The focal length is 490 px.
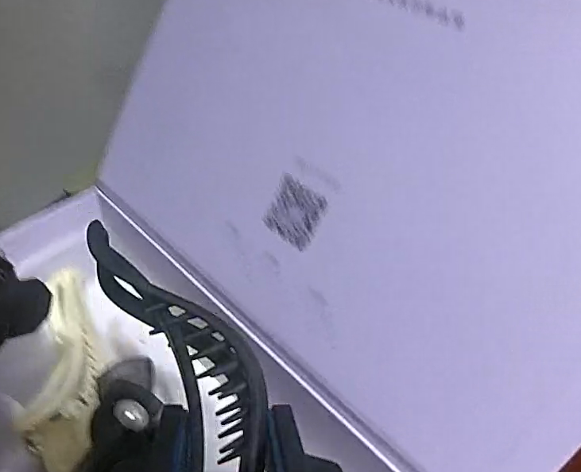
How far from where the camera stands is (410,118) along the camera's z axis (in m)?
0.14

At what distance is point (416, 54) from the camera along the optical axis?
13.7cm

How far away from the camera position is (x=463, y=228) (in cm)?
13.0

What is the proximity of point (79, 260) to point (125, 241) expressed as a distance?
0.04m

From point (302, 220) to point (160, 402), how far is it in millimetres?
89

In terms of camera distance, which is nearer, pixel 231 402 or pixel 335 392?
pixel 231 402

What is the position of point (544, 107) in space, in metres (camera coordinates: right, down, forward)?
(0.069, -0.036, 0.116)

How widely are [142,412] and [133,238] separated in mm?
85

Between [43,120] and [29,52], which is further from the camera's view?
[43,120]

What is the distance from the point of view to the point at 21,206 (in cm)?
62.3

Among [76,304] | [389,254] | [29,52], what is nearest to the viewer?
[389,254]

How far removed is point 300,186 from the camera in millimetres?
161

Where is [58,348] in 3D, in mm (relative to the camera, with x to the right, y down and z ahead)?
(-113, 54, 215)

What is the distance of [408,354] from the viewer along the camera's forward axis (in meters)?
0.14

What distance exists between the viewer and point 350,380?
0.489ft

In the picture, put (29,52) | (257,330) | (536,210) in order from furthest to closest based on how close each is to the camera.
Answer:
(29,52) > (257,330) > (536,210)

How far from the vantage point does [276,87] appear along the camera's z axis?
0.17 m

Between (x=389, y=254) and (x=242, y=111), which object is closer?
(x=389, y=254)

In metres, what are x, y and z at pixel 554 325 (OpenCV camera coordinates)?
(0.070, 0.021, 0.114)

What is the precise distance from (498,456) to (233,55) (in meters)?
0.16

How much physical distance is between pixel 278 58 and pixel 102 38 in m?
0.30

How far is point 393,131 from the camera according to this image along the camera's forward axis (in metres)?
0.14

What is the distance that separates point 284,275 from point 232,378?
5.2 centimetres
